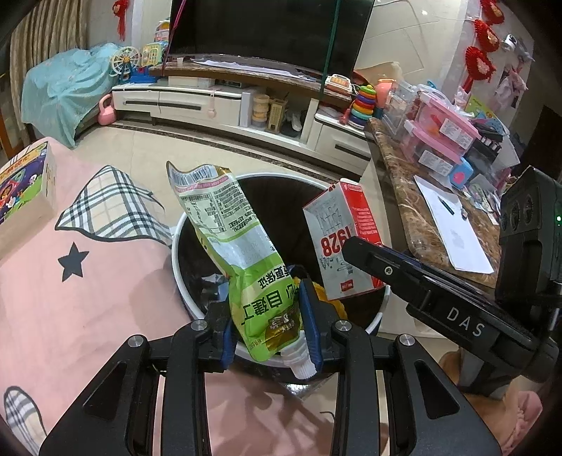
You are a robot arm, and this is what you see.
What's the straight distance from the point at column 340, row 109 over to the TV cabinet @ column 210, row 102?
72.2 centimetres or so.

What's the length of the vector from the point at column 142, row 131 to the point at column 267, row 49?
Somewhere around 99.3 centimetres.

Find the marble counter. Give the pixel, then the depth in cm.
column 422, row 218, 34.5 centimetres

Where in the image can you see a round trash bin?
column 176, row 245

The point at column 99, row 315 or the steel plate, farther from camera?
I don't see the steel plate anywhere in the frame.

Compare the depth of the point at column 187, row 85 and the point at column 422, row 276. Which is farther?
Farther: the point at column 187, row 85

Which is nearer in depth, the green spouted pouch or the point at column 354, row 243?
The green spouted pouch, it seems.

